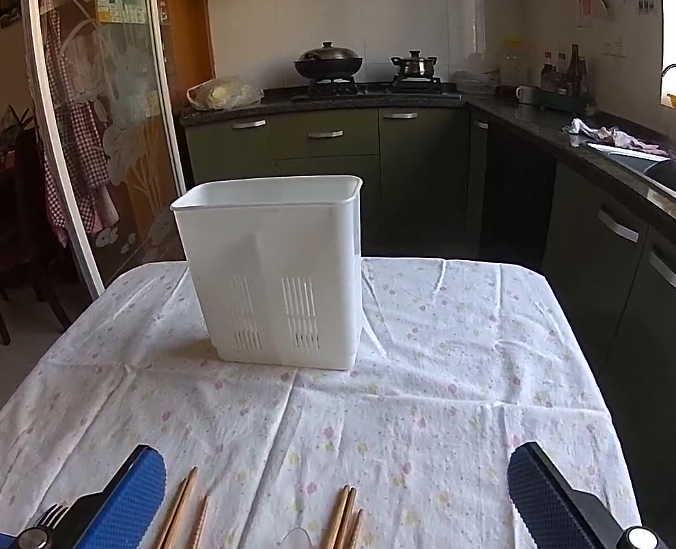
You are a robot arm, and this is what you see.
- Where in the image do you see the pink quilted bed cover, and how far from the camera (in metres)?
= pink quilted bed cover not found
- From this vantage point, how far off is the white flowered cloth at (438, 431)? Report lengths in metres. Just the number.
= 0.293
- Please tell me the depth of the surface at (404, 48) as seen from the camera. Report lengths in metres. Just the number.
= 2.038
